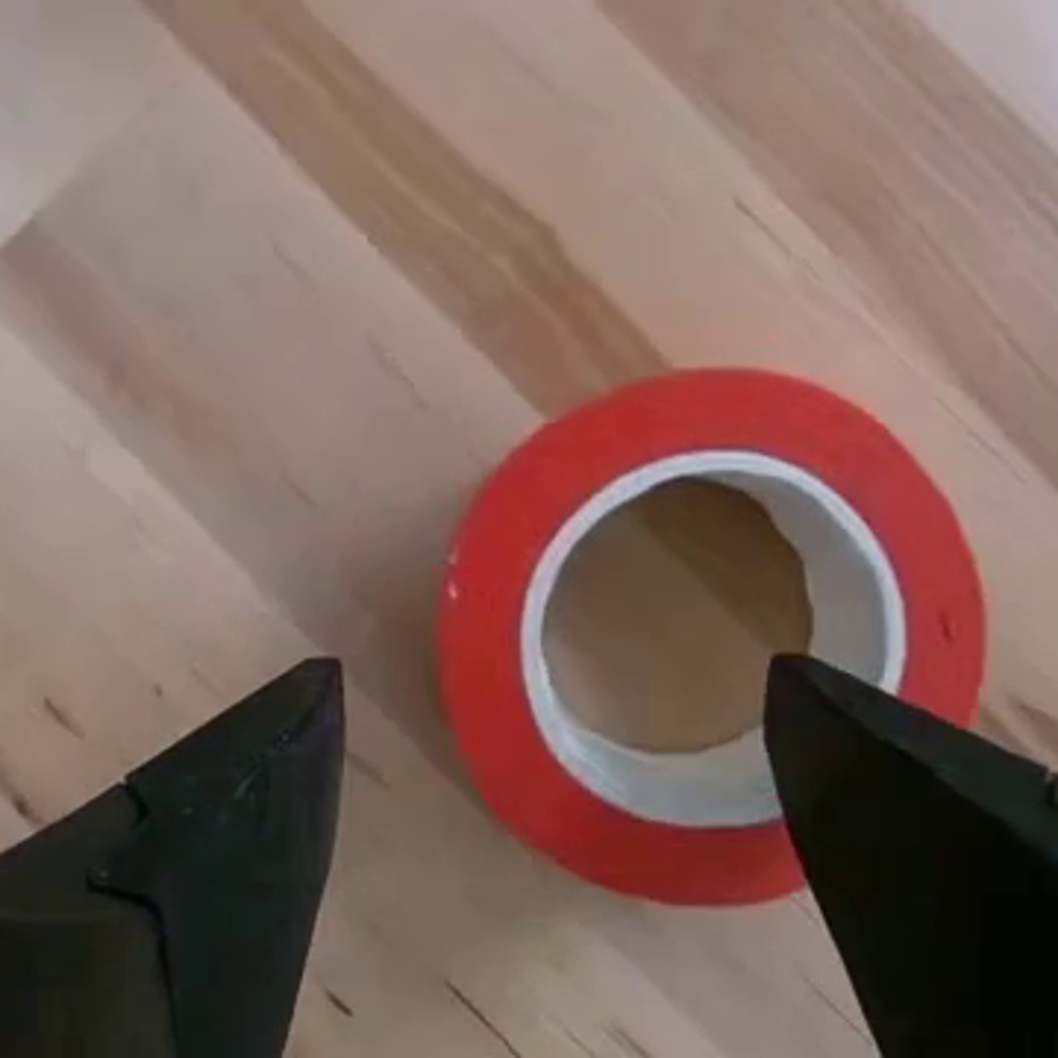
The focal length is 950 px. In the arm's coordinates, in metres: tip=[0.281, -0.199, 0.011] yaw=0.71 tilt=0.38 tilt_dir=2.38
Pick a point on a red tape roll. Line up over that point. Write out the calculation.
Red tape roll: at (653, 827)
Going straight down, the gripper lands at: (571, 691)
Offset right in the image ≈ 0.008 m
Offset up in the image ≈ -0.015 m
Image right, in the arm's axes = (cos(yaw), sin(yaw)) = (cos(0.71), sin(0.71)) = (0.758, 0.652)
Image up, in the arm's axes = (-sin(yaw), cos(yaw)) = (-0.652, 0.758)
Move = offset right × image right + offset up × image up = 0.008 × (0.758, 0.652) + (-0.015) × (-0.652, 0.758) = (0.016, -0.006) m
Target = tip + move = (0.281, -0.199) + (0.016, -0.006) = (0.297, -0.205) m
Distance to move = √(0.016² + (-0.006)²) = 0.017 m
Lined up already (within 0.02 m)? 0.017 < 0.02, so yes
